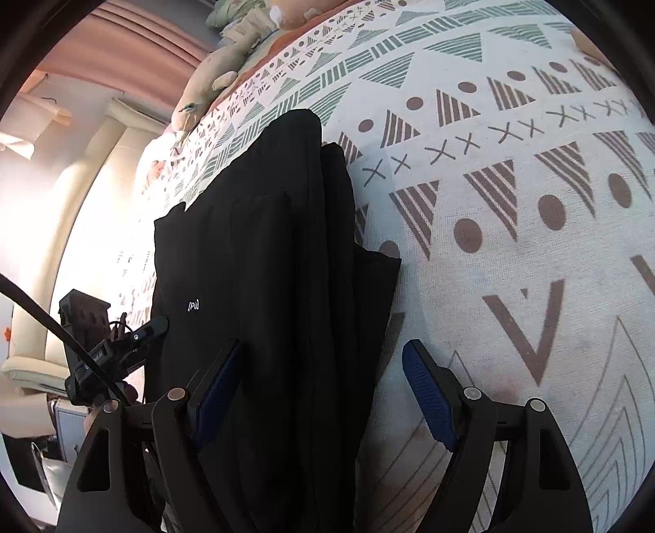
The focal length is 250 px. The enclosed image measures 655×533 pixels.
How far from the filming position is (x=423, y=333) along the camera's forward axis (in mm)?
127

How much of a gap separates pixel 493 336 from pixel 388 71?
26.5 cm

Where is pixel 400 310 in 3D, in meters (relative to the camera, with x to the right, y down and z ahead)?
(0.040, 0.016, 0.138)

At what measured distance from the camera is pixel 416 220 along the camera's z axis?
0.479 ft

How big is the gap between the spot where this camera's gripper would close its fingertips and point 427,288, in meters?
0.06

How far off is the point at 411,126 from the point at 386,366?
16.8 centimetres

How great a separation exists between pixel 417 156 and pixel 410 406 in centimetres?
15.5

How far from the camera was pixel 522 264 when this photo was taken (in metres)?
0.10

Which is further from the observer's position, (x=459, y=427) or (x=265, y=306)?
(x=265, y=306)

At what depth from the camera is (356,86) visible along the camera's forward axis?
228mm

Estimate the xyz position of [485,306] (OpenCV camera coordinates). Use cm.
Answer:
(7.7, 1.2, 11.0)

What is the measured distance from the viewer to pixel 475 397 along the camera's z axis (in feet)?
0.24

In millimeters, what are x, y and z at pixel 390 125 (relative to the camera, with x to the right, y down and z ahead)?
(52, -126, 179)

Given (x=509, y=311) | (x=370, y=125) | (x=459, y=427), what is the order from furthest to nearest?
(x=370, y=125)
(x=509, y=311)
(x=459, y=427)

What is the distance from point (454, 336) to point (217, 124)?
2.436 ft

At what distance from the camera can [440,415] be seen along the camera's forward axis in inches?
2.91

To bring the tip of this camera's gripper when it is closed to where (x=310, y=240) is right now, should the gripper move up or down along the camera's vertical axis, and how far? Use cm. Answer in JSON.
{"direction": "up", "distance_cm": 5.7}

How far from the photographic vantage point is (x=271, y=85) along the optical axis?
412 millimetres

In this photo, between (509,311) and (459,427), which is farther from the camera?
(509,311)

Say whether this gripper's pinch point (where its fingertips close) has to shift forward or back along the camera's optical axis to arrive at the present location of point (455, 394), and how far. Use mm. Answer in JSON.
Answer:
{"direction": "back", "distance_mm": 52}

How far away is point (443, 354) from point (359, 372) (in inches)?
1.75

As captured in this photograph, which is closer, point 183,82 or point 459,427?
point 459,427

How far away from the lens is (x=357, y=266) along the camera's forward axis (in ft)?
0.47

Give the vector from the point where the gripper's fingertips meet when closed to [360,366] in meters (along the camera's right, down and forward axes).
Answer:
(0.017, 0.008, 0.002)

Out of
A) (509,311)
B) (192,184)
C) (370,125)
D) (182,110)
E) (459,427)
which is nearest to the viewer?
(459,427)

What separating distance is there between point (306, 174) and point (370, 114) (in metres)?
0.12

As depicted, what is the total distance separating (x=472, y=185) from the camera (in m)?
0.13
